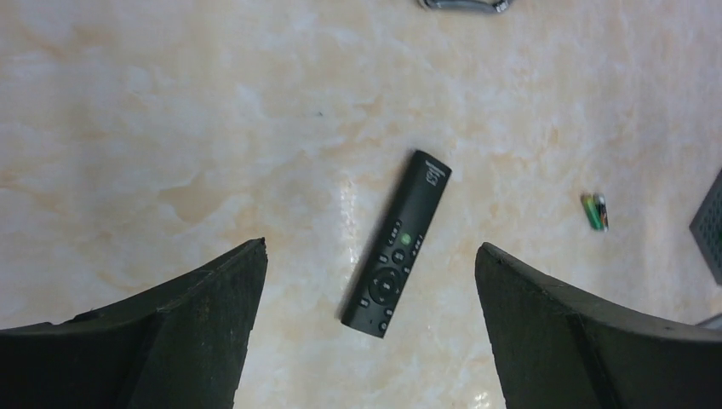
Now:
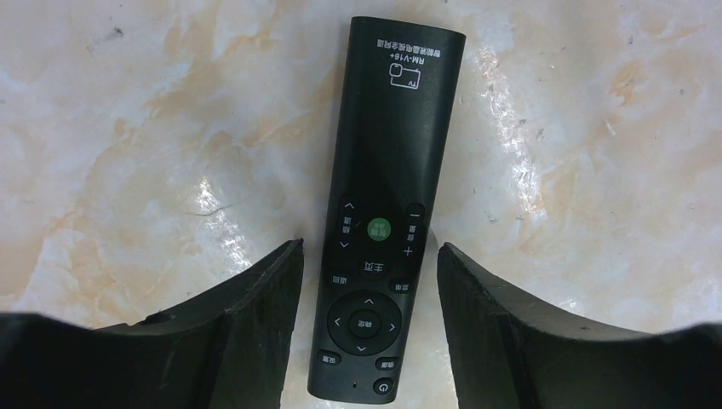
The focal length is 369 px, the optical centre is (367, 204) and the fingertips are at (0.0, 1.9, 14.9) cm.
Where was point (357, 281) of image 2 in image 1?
[390, 262]
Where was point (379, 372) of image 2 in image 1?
[384, 317]
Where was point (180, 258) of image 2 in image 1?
[298, 229]
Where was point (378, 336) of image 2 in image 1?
[390, 295]
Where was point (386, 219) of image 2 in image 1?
[409, 235]
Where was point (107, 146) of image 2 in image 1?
[290, 159]
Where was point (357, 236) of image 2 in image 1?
[396, 239]
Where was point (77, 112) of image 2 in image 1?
[284, 139]
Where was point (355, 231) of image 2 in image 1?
[396, 237]
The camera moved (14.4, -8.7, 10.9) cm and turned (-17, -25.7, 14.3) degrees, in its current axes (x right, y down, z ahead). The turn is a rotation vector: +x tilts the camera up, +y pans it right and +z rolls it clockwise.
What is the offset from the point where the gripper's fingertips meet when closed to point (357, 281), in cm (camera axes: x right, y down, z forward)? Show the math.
In image 1: (390, 262)
Lens distortion: small
Without the rotation = (390, 262) rotated by (17, 25.7, -14.3) degrees = (575, 119)
Parallax in x = 575 − 357 = 218 px
Pixels from centre = 575 − 367 = 208 px
Depth = (focal length × move right − pixels from centre × move ahead) ÷ parallax = (369 × 14.4 − 208 × 10.9) ÷ 218 = (5313.6 − 2267.2) ÷ 218 = 3046.4 ÷ 218 = 14.0 cm
Right of the camera = (x − centre x) × depth ÷ focal length = (357 − 367) × 14.0 ÷ 369 = -0.4 cm
Down from the camera = (y − centre y) × depth ÷ focal length = (281 − 204) × 14.0 ÷ 369 = 2.9 cm
Offset = (right, down, depth) − fingertips = (-0.4, 2.9, 14.0) − (0.0, 1.9, 14.9) = (-0.4, 1.0, -0.9) cm
Between the fingers? yes
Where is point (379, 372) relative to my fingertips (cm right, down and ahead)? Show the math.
In image 1: (384, 317)
Lens distortion: small
Without the rotation = (384, 317) rotated by (17, 25.7, -14.3) degrees = (578, 180)
Parallax in x = 578 − 379 = 199 px
Pixels from centre = 578 − 367 = 211 px
Depth = (focal length × move right − pixels from centre × move ahead) ÷ parallax = (369 × 14.4 − 211 × 10.9) ÷ 199 = (5313.6 − 2299.9) ÷ 199 = 3013.7 ÷ 199 = 15.1 cm
Right of the camera = (x − centre x) × depth ÷ focal length = (379 − 367) × 15.1 ÷ 369 = 0.5 cm
Down from the camera = (y − centre y) × depth ÷ focal length = (372 − 204) × 15.1 ÷ 369 = 6.9 cm
Offset = (right, down, depth) − fingertips = (0.5, 6.9, 15.1) − (0.0, 1.9, 14.9) = (0.5, 5.0, 0.2) cm
Between the fingers? no
